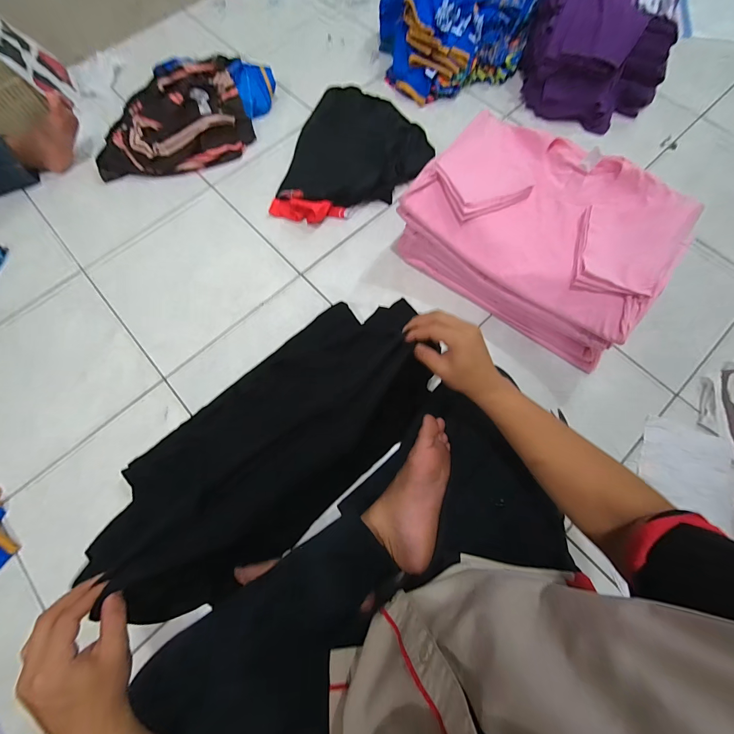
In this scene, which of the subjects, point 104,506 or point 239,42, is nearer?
point 104,506

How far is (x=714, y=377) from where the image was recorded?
695 millimetres

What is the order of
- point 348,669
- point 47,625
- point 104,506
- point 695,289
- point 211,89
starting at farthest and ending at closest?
point 211,89 > point 695,289 > point 104,506 > point 348,669 > point 47,625

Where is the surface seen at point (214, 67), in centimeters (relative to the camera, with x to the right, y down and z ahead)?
(-46.8, -91.7, 97.2)

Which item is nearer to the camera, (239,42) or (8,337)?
(8,337)

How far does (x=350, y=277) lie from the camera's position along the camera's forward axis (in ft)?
2.601

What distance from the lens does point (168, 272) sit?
827 millimetres

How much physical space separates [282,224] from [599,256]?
74.3 cm

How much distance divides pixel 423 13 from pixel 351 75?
0.883ft

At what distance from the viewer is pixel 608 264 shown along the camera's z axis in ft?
1.949

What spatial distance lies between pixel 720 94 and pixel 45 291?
6.885 feet

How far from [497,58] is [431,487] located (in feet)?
4.199

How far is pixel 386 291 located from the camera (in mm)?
771

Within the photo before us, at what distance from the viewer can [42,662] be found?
0.302m

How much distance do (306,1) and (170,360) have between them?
1534 millimetres

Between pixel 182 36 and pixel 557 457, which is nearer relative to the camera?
pixel 557 457

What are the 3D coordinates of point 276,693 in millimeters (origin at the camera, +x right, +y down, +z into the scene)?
(-119, 432, 419)

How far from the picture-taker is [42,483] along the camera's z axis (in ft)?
2.141

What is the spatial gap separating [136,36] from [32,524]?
1.632 metres

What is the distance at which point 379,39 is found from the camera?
110.9cm

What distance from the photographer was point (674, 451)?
0.663 metres

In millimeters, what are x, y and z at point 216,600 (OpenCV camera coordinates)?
(-244, 378, 514)

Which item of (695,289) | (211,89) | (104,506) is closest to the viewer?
(104,506)
